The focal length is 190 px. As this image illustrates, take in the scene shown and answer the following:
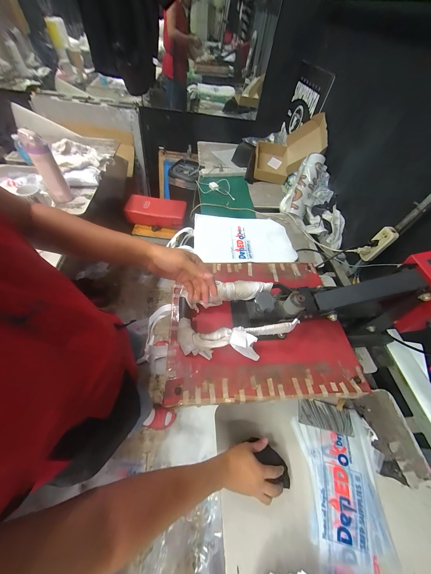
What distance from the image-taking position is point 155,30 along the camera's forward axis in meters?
1.197

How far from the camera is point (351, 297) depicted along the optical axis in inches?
18.21

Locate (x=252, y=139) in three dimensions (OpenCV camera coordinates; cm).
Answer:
(27.9, -110.5, 145.1)

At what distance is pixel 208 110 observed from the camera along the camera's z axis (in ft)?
6.579

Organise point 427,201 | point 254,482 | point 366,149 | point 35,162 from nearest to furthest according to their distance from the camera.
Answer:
point 254,482 < point 427,201 < point 35,162 < point 366,149

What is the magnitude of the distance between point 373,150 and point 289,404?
1447mm

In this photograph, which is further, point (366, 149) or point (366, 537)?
point (366, 149)

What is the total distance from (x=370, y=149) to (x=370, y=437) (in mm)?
1444

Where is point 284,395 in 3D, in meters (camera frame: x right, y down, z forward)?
(0.154, 0.241, 0.431)

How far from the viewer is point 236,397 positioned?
41.8 centimetres

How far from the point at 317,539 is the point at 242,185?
1.418 metres

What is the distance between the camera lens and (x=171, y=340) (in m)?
0.485

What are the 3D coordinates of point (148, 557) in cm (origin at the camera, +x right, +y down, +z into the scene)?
(-28.9, 117.2, 84.1)

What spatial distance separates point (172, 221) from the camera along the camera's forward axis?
4.355ft

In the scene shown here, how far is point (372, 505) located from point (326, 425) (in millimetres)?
159

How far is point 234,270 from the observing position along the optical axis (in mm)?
625

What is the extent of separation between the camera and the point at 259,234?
0.960m

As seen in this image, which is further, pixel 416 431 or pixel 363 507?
pixel 416 431

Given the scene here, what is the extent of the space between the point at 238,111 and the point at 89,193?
69.97 inches

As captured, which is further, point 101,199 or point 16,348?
point 101,199

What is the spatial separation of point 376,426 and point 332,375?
273 millimetres

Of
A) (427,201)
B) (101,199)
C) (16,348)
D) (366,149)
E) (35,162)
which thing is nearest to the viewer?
(16,348)

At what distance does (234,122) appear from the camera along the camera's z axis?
1.628m
